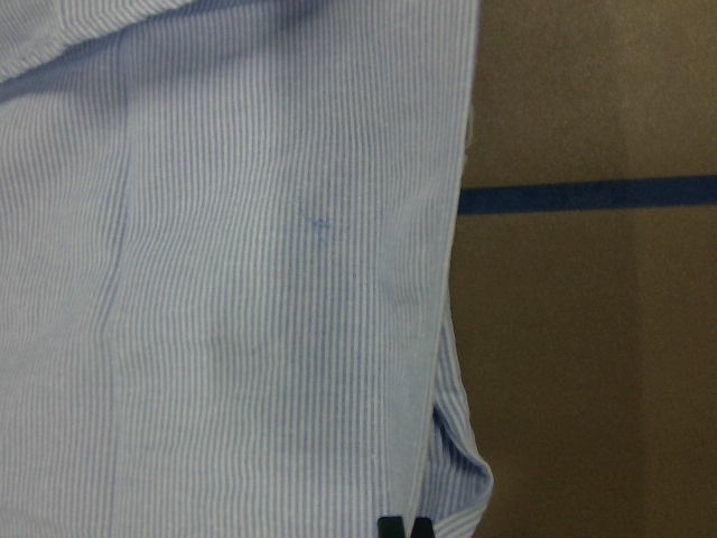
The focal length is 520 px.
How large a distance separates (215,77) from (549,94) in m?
0.131

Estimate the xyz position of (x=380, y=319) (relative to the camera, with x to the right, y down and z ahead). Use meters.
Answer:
(0.007, 0.019, 0.188)

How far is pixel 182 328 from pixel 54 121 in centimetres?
11.0

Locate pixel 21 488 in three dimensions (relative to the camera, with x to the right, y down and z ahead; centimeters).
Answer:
(-14.0, 9.1, 21.3)

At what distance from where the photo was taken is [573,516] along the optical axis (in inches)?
6.83

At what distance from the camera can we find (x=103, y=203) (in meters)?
0.222

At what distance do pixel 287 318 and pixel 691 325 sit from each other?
138 mm

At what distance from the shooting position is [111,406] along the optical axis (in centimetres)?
20.9

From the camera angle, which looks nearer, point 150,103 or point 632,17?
point 632,17

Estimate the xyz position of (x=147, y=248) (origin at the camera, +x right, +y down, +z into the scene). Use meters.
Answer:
(-0.088, -0.008, 0.215)

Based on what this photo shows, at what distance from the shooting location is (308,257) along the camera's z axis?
0.645 ft

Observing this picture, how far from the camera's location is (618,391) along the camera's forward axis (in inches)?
6.79

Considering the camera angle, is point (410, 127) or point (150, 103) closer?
point (410, 127)

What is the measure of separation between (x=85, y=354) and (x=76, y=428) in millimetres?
30

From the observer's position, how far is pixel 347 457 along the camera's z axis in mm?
184

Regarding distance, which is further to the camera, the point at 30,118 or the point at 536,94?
the point at 30,118

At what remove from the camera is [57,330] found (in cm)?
21.9

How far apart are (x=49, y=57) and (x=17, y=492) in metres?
0.185

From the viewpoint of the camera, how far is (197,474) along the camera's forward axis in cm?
19.5

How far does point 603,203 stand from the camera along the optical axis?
6.99 inches

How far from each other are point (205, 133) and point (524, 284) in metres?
0.140
